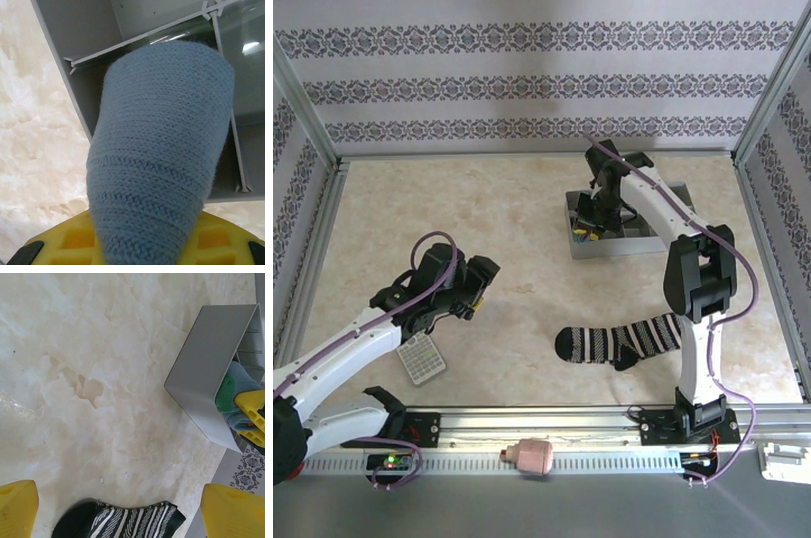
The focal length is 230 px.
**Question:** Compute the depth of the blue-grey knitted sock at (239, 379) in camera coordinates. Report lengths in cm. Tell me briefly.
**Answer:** 30.9 centimeters, roughly.

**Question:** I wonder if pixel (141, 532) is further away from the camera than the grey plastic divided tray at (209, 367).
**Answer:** Yes.

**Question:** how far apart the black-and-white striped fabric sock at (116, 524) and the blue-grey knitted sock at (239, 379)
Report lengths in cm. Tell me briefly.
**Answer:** Straight line: 27.1 centimeters.

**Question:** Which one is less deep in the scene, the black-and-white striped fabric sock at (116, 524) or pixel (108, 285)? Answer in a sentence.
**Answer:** Pixel (108, 285) sits closer.

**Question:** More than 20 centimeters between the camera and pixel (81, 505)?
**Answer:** Yes.

